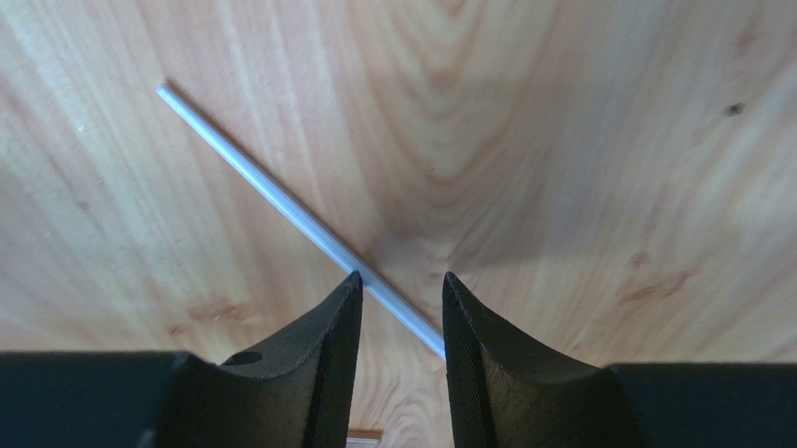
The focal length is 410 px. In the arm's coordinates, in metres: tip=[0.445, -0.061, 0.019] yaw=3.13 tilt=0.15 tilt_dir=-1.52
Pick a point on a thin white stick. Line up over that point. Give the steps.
Thin white stick: pixel (266, 185)
Where the gripper would land: (402, 266)
Offset right in the image ≈ -0.043 m
Offset up in the image ≈ 0.037 m
Image right, in the arm's axes = (cos(yaw), sin(yaw)) = (cos(3.13), sin(3.13)) = (-1.000, 0.012)
Image up, in the arm's axes = (-sin(yaw), cos(yaw)) = (-0.012, -1.000)
Move = offset right × image right + offset up × image up = -0.043 × (-1.000, 0.012) + 0.037 × (-0.012, -1.000) = (0.043, -0.038) m
Target = tip + move = (0.445, -0.061) + (0.043, -0.038) = (0.488, -0.099) m
Distance to move = √(0.043² + (-0.038)²) = 0.057 m
Lined up to begin with (within 0.02 m)? 0.057 ≥ 0.02, so no
